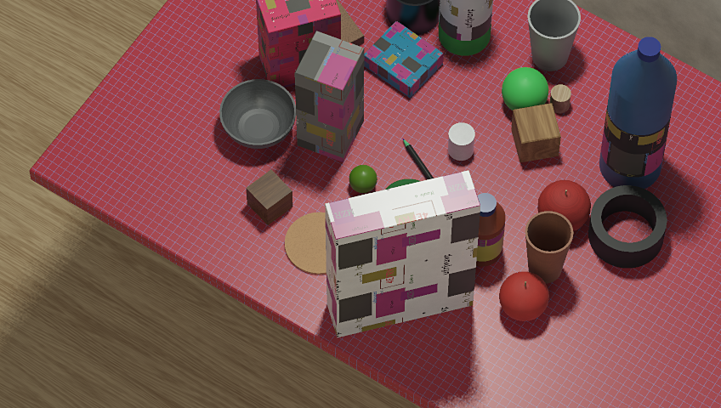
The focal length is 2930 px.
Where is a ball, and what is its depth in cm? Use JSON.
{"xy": [525, 88], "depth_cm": 412.2}
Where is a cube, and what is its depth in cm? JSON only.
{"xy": [269, 197], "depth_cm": 405.6}
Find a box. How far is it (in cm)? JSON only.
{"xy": [329, 96], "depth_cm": 399.4}
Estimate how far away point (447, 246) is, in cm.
385.3
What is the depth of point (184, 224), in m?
4.09
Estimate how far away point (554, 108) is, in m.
4.17
